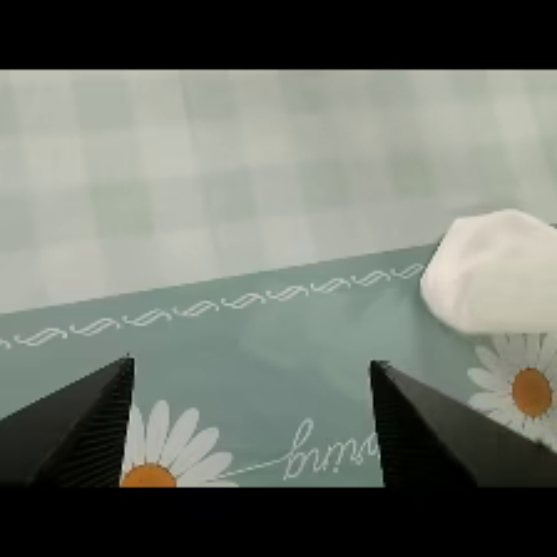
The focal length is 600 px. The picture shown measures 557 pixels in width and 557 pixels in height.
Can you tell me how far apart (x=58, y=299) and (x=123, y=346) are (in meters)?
0.052

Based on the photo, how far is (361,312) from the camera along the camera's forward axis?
1.475 ft

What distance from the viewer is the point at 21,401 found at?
1.223 feet

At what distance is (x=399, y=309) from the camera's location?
0.459 meters

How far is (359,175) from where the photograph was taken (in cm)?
46.7

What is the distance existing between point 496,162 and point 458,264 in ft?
0.342

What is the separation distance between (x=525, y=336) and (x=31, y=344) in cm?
38.0

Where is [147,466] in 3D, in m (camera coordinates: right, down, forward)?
(-0.072, 0.116, 0.387)

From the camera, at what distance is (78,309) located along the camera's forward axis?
1.284 feet

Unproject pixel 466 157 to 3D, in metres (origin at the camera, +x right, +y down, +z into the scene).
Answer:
(0.173, -0.109, 0.499)

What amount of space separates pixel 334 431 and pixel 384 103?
264 millimetres

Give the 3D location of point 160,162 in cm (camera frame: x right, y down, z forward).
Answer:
(-7.0, -8.9, 42.3)

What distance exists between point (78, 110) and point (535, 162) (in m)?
0.381

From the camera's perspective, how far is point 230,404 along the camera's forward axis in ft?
1.343

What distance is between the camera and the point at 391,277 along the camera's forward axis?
462mm

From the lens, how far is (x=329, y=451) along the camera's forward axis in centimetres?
42.4

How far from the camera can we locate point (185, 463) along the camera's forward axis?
394mm

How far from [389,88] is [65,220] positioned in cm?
27.8
